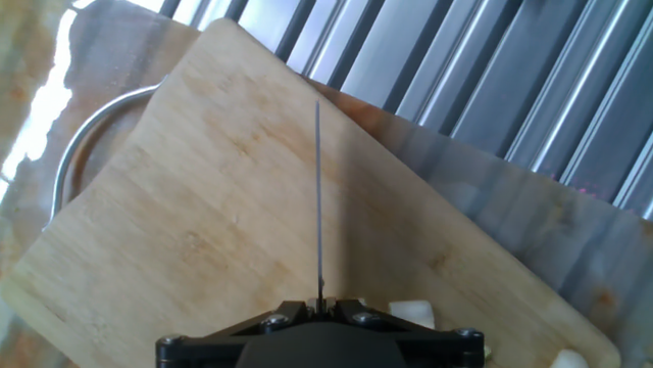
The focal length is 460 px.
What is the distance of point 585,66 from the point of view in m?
0.300

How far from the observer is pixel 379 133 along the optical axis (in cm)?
30.4

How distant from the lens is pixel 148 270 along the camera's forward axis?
29.4 centimetres

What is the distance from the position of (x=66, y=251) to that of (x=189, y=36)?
0.159m

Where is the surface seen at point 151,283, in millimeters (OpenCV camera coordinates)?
(-114, 66, 295)

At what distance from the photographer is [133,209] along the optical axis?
292mm

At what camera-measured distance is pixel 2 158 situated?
1.015 feet

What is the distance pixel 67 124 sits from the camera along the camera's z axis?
0.307m

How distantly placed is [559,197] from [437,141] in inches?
3.47

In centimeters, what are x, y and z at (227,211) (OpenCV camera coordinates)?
(-6.5, 2.0, 29.1)

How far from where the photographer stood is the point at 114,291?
0.296m

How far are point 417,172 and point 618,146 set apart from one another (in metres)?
0.132

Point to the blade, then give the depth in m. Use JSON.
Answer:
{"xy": [319, 229], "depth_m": 0.291}

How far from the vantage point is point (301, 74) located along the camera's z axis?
0.303 metres

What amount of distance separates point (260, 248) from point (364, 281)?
0.227ft
